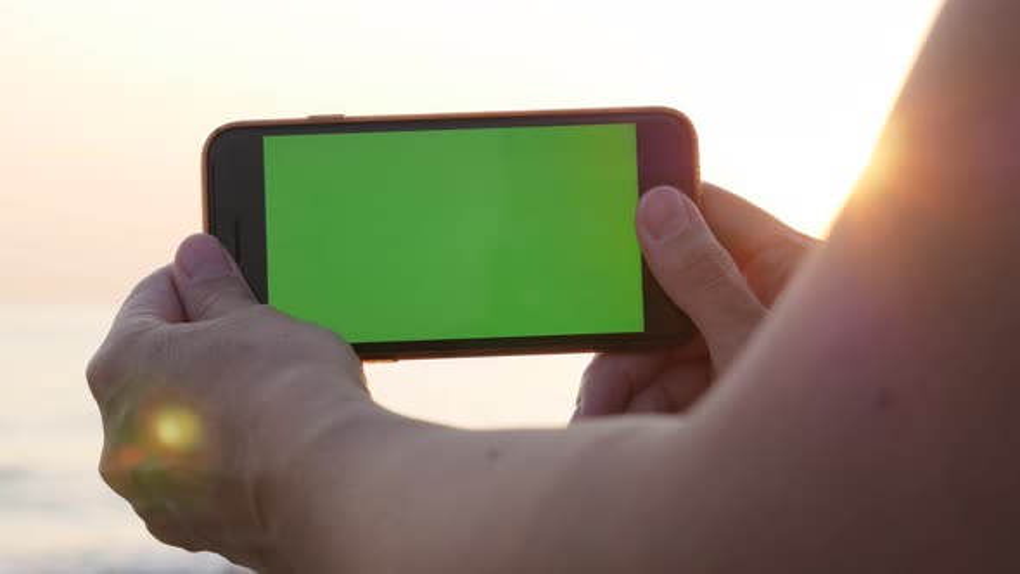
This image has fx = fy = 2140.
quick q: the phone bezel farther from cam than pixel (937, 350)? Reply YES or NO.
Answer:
YES
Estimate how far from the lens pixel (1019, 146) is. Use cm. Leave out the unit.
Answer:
34.3
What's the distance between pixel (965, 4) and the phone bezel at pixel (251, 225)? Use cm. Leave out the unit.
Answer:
29.3
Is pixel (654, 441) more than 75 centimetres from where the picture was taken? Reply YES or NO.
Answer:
NO
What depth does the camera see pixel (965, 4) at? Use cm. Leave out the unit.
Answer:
34.7
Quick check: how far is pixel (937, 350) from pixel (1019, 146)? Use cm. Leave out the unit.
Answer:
3.5
